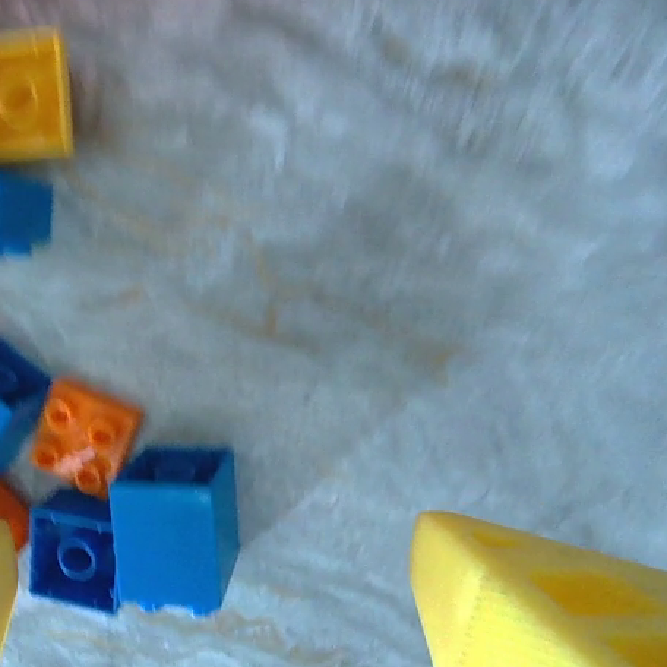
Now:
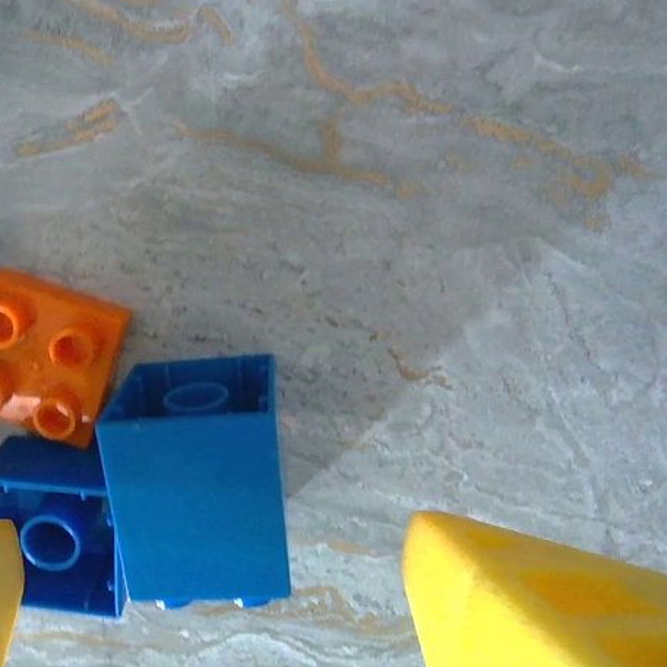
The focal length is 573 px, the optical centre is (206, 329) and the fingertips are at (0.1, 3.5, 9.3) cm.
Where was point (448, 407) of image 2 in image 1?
[349, 496]
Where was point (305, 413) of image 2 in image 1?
[254, 490]
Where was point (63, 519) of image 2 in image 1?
[86, 546]
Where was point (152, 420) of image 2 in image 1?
[144, 482]
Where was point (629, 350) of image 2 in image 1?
[470, 468]
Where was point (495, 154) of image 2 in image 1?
[374, 334]
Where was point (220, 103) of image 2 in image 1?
[204, 290]
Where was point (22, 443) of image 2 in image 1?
[66, 492]
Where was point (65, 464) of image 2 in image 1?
[89, 508]
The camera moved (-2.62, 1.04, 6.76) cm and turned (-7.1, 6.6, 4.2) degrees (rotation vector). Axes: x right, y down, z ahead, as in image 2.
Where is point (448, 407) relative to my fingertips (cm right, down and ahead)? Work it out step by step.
Same point in image 1: (349, 496)
Lens distortion: small
Without the rotation = (349, 496) rotated by (7.1, -6.6, -4.2) degrees = (286, 411)
Disparity in x = 286 - 448 = -162 px
Pixels from centre = 286 - 206 = 80 px
Depth = (focal length * move right - pixels from centre * move ahead) / disparity = (573 * (-2.62) - 80 * 6.76) / (-162) = (-1501.26 - 540.8) / (-162) = -2042.06 / (-162) = 12.6 cm
Right of the camera = (x - centre x) * depth / focal length = (448 - 206) * 12.6 / 573 = 5.3 cm
Down from the camera = (y - centre y) * depth / focal length = (407 - 329) * 12.6 / 573 = 1.7 cm
Offset = (right, down, depth) - fingertips = (5.3, 1.7, 12.6) - (0.1, 3.5, 9.3) = (5.2, -1.8, 3.3) cm
Between the fingers? no
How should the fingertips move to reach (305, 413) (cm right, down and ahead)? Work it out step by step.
Same point in image 1: (254, 490)
Lens distortion: small
Without the rotation = (254, 490) rotated by (7.1, -6.6, -4.2) degrees = (196, 414)
Disparity in x = 196 - 305 = -109 px
Pixels from centre = 196 - 206 = -10 px
Depth = (focal length * move right - pixels from centre * move ahead) / disparity = (573 * (-2.62) - (-10) * 6.76) / (-109) = (-1501.26 - (-67.6)) / (-109) = -1433.66 / (-109) = 13.2 cm
Right of the camera = (x - centre x) * depth / focal length = (305 - 206) * 13.2 / 573 = 2.3 cm
Down from the camera = (y - centre y) * depth / focal length = (413 - 329) * 13.2 / 573 = 1.9 cm
Offset = (right, down, depth) - fingertips = (2.3, 1.9, 13.2) - (0.1, 3.5, 9.3) = (2.2, -1.6, 3.9) cm
Between the fingers? no
